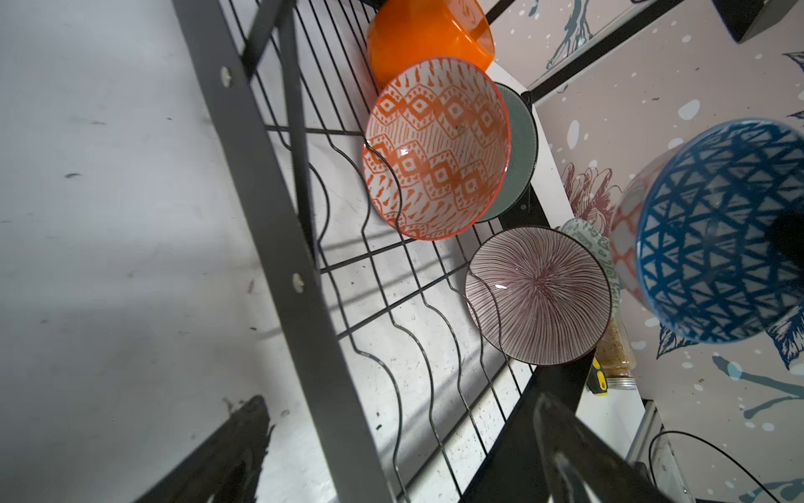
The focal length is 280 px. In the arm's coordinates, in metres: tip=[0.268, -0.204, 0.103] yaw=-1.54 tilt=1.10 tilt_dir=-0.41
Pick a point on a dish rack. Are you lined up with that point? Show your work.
Dish rack: at (414, 392)
Going straight down, the gripper lands at: (353, 407)
Gap right in the image ≈ 0.089 m
Gap up in the image ≈ 0.006 m
Image right, in the arm's axes = (cos(yaw), sin(yaw)) = (cos(-1.54), sin(-1.54)) = (0.031, -1.000)
Image up, in the arm's axes = (-sin(yaw), cos(yaw)) = (1.000, 0.031)
Move = gap right × image right + gap up × image up = 0.089 × (0.031, -1.000) + 0.006 × (1.000, 0.031) = (0.009, -0.089) m
New position = tip + move = (0.268, -0.204) + (0.009, -0.089) = (0.277, -0.293) m
Length of the move = √(0.009² + (-0.089)²) = 0.089 m
Lined up (within 0.02 m)? 0.089 ≥ 0.02, so no
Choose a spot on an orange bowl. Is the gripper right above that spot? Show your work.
Orange bowl: at (439, 126)
Going straight down, the gripper lands at: (353, 407)
Gap right in the image ≈ 0.068 m
Gap up in the image ≈ 0.193 m
Image right, in the arm's axes = (cos(yaw), sin(yaw)) = (cos(-1.54), sin(-1.54)) = (0.031, -1.000)
Image up, in the arm's axes = (-sin(yaw), cos(yaw)) = (1.000, 0.031)
Move = gap right × image right + gap up × image up = 0.068 × (0.031, -1.000) + 0.193 × (1.000, 0.031) = (0.195, -0.062) m
New position = tip + move = (0.268, -0.204) + (0.195, -0.062) = (0.463, -0.266) m
Length of the move = √(0.195² + (-0.062)²) = 0.205 m
Lined up (within 0.02 m)? 0.205 ≥ 0.02, so no
